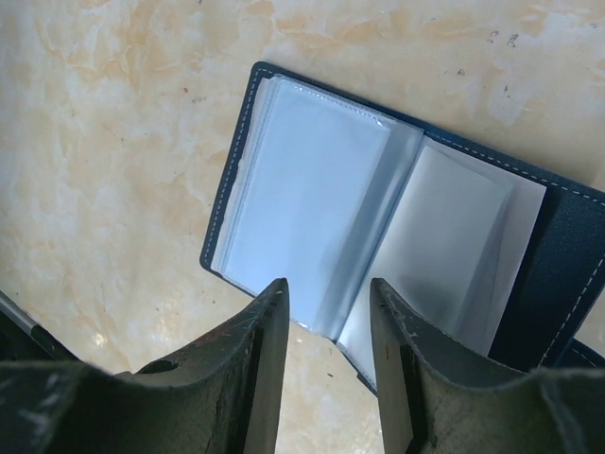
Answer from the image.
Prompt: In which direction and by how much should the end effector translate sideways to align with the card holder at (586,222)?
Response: 7.4 centimetres to the right, roughly.

